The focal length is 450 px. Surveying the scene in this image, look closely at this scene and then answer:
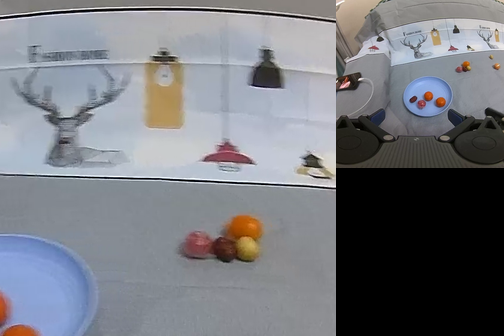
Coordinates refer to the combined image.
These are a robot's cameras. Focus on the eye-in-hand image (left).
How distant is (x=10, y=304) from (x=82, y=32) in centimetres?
47.8

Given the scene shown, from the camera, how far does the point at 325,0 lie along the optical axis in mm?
692

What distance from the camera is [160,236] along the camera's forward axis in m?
0.527

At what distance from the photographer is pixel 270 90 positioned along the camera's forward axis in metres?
0.727

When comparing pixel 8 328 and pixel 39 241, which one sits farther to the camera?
pixel 39 241

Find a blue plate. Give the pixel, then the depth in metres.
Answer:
(40,263), 0.454 metres

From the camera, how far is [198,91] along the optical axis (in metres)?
0.732

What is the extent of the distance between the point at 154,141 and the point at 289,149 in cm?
21.8

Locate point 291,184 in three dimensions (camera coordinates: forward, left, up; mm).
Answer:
(641, -181, -19)

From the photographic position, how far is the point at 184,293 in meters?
0.442

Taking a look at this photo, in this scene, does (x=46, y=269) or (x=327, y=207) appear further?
(x=327, y=207)

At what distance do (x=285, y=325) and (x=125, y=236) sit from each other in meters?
0.216

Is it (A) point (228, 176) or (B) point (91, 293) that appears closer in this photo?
(B) point (91, 293)

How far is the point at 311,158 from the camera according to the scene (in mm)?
699

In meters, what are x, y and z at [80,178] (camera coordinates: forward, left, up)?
(0.640, 0.126, -0.014)

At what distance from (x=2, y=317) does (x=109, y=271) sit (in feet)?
0.429

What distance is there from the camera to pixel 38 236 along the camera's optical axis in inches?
20.33

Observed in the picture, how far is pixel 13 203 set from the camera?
57.6 centimetres
